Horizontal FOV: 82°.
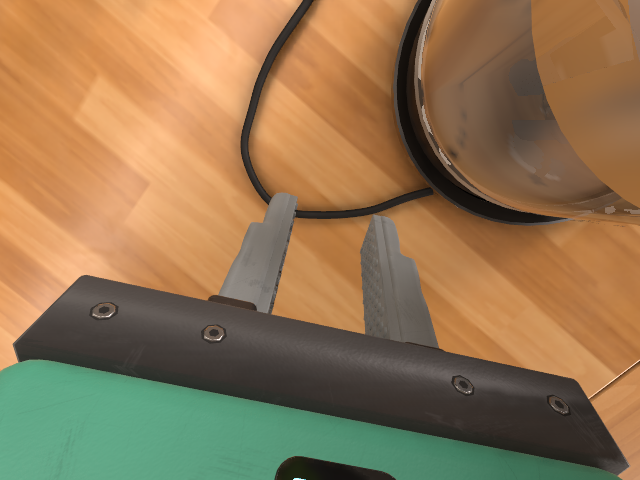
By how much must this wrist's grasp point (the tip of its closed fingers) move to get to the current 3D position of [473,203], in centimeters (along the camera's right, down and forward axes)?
(10.1, -1.8, 8.8)

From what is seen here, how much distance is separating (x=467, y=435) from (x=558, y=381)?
0.103 ft

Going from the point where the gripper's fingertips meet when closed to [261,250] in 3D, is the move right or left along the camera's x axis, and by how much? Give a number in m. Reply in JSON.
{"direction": "left", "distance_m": 0.023}

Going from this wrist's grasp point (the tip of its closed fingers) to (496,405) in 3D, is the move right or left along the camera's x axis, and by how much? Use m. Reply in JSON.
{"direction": "right", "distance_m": 0.030}

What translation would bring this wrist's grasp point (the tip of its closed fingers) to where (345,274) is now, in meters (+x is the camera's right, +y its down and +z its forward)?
(0.016, 0.035, 0.131)

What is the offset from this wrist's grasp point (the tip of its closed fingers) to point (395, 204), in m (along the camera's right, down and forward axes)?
(0.051, -0.019, 0.108)

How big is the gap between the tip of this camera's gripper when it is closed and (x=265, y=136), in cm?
14.0

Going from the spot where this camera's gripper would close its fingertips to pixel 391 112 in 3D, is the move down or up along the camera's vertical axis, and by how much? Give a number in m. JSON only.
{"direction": "up", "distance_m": 0.084}

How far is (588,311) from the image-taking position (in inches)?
11.07

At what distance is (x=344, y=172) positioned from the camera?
27.7cm

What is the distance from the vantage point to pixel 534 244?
0.274 metres

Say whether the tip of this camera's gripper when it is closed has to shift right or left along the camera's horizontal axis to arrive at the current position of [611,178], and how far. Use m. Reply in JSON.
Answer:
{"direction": "right", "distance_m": 0.070}

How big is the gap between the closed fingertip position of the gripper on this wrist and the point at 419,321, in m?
0.070

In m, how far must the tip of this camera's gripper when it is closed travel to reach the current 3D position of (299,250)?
0.133

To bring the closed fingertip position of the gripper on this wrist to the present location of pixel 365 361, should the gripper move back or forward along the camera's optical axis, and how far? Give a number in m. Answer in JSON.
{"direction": "back", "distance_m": 0.091}

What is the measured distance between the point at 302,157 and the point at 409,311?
0.192m

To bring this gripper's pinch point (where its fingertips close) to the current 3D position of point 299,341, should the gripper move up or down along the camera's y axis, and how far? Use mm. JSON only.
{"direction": "down", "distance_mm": 27}

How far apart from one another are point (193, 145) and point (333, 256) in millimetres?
139

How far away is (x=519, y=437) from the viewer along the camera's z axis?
0.220 ft

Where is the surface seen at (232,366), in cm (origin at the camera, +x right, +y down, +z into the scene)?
(-1.6, 2.3, 6.6)
